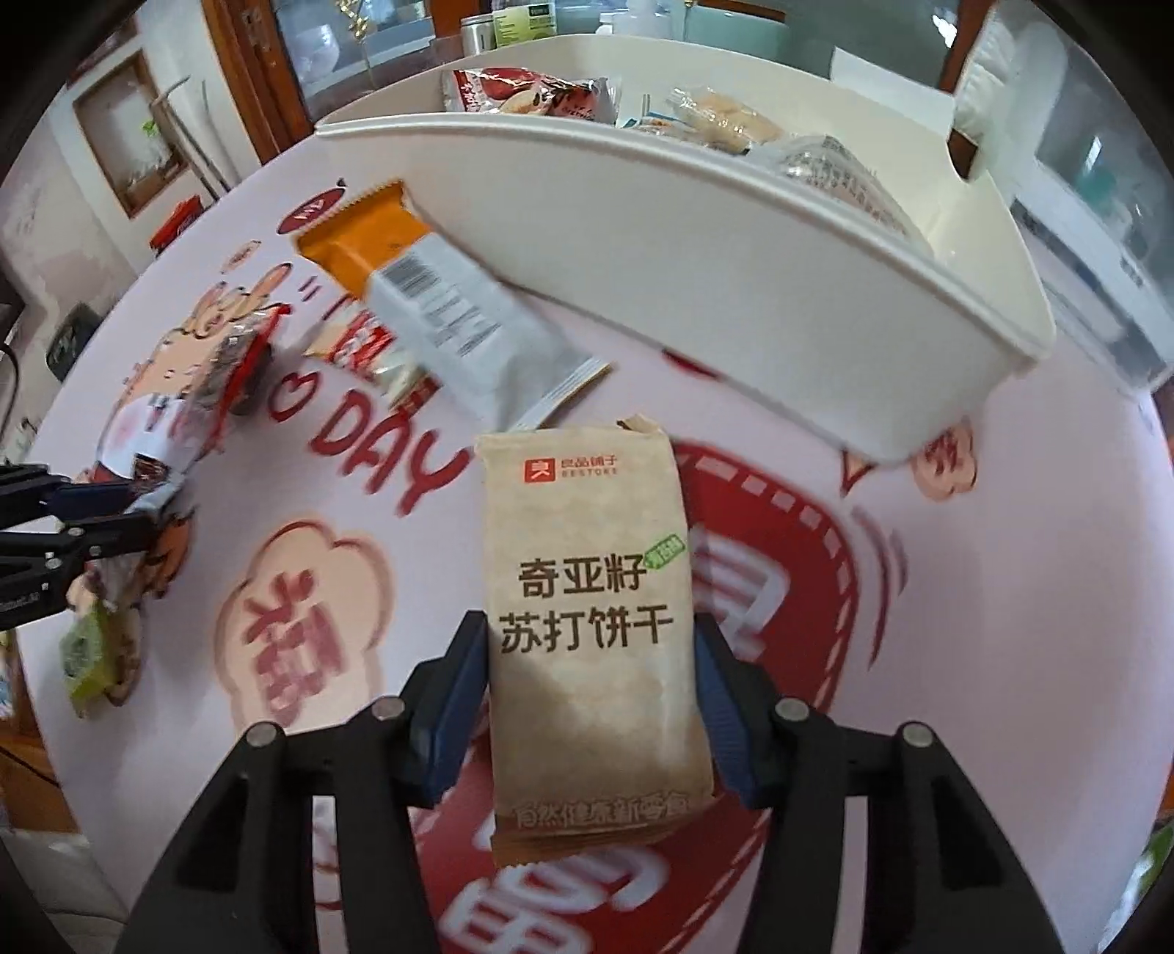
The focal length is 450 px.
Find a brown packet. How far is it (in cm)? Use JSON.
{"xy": [601, 750], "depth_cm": 9.4}
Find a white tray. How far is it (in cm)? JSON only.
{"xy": [735, 266], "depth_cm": 11.3}
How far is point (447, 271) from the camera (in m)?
0.133
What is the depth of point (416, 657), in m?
0.120
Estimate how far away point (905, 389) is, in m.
0.109
